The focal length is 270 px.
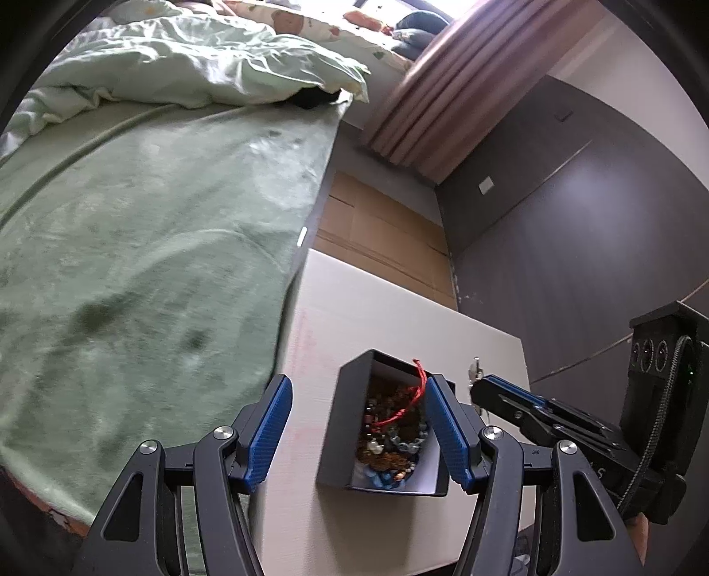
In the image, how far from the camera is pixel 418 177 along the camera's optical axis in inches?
65.03

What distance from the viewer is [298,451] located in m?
0.205

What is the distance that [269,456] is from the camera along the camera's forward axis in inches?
3.18

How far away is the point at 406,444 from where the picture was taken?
223mm

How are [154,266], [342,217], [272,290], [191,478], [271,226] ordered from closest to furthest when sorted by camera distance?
[191,478]
[154,266]
[272,290]
[271,226]
[342,217]

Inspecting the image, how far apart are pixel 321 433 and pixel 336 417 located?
0.076 feet

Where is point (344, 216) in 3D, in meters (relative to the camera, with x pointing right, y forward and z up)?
(-0.047, 1.086, 0.380)

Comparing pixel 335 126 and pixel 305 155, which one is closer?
pixel 305 155

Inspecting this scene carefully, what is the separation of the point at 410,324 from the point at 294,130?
41.8cm

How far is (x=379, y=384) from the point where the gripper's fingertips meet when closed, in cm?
12.2

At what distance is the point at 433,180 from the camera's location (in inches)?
62.27

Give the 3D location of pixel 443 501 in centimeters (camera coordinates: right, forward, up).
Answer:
(9.9, 24.2, -22.0)

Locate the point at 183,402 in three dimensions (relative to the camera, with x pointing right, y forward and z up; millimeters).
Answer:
(-137, 175, -75)

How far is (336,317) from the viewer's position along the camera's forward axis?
29.0cm

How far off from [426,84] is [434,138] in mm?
354

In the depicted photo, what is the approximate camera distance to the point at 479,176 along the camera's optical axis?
4.170ft

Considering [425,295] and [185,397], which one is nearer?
[185,397]

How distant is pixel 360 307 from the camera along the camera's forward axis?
12.32 inches

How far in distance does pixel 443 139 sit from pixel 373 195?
60.8 cm

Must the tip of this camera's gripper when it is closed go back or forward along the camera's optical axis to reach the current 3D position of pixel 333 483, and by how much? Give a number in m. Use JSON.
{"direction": "forward", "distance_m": 0.042}

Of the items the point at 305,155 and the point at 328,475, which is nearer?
the point at 328,475

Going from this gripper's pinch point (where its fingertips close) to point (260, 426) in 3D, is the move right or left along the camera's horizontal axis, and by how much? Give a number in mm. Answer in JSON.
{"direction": "left", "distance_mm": 31}

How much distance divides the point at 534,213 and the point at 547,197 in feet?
0.304

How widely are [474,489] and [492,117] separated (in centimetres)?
174.4

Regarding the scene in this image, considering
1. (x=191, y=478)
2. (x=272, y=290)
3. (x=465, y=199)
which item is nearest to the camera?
(x=191, y=478)

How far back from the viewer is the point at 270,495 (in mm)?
174

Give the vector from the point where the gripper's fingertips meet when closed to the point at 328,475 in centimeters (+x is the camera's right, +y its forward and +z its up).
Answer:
(-2.1, 5.4, -9.5)
